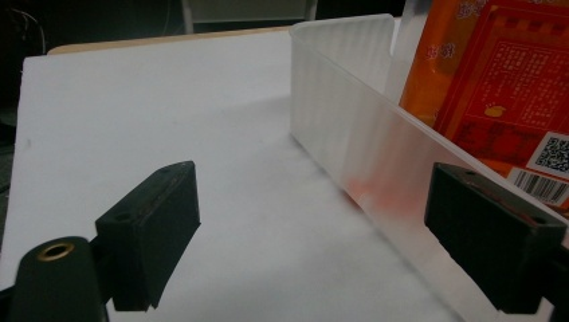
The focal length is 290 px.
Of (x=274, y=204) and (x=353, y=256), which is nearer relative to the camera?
(x=353, y=256)

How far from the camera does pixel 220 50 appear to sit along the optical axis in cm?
38.4

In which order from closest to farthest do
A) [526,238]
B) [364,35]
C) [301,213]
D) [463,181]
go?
[526,238]
[463,181]
[301,213]
[364,35]

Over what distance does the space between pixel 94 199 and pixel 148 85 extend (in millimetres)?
153

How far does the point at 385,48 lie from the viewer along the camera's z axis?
0.917 feet

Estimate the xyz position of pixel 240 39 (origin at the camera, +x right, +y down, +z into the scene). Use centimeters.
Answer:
(-6.1, -17.5, 41.8)

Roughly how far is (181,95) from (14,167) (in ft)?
0.48

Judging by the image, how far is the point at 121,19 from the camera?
1383 mm

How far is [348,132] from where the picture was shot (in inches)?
7.43

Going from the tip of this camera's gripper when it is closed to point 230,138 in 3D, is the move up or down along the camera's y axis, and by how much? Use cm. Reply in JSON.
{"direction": "up", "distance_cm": 2.6}

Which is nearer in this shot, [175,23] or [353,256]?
[353,256]

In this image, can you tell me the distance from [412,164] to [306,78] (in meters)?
0.10

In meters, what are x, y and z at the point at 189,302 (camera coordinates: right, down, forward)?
(-0.050, 0.077, 0.156)

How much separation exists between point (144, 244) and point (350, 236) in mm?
156

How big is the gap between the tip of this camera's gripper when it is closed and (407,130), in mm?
65

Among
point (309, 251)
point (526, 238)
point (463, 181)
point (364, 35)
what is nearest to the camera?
point (526, 238)

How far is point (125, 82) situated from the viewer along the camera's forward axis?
1.002ft

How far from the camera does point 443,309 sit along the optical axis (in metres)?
0.17

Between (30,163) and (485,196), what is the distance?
0.28 m

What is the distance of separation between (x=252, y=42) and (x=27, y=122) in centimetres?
27.9

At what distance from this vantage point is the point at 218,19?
160.5 cm

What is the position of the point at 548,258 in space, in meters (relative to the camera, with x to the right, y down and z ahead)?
(0.061, 0.022, 0.066)

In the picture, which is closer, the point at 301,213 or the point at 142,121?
the point at 301,213

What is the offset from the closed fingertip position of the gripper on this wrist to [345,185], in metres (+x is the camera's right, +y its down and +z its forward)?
(0.035, 0.012, 0.103)

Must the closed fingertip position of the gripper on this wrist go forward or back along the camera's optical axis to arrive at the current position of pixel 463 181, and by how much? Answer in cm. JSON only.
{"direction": "back", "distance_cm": 2.7}

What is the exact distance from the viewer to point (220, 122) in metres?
0.27

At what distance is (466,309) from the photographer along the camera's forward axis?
0.15 m
